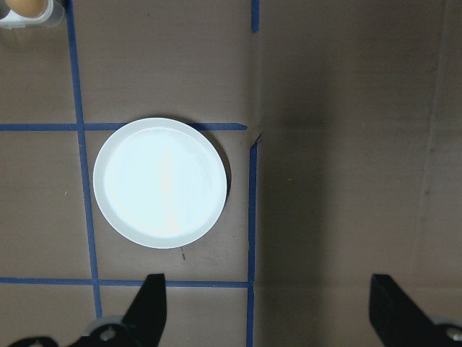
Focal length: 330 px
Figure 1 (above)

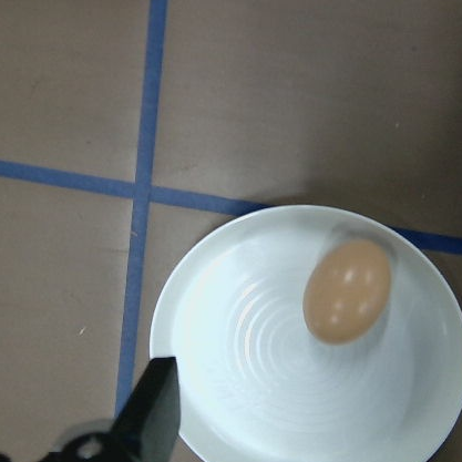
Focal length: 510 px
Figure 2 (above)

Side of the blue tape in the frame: left.
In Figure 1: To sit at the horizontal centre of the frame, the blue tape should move right.
